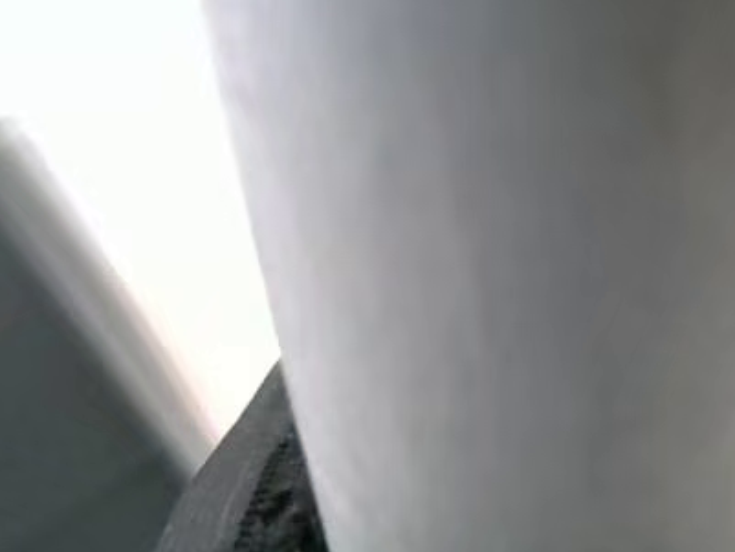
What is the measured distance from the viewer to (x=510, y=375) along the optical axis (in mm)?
52

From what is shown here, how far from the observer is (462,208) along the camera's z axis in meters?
0.05

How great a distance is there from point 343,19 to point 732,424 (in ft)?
0.13

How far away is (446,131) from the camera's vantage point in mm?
44

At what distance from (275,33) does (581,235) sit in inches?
0.91

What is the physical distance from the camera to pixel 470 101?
0.04 m

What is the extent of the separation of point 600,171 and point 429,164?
1.0 cm

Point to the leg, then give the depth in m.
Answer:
(547, 242), 0.046 m

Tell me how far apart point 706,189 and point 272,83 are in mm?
29

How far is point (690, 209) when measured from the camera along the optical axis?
4.4cm

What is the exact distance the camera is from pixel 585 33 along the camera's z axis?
0.130ft

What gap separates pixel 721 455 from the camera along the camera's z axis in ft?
0.18

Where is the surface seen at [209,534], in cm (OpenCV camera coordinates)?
(-1.3, 2.1, 6.3)

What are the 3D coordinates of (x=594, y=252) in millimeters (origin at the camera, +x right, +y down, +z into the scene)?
(15, -1, 46)

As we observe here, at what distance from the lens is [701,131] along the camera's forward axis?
4.1 cm
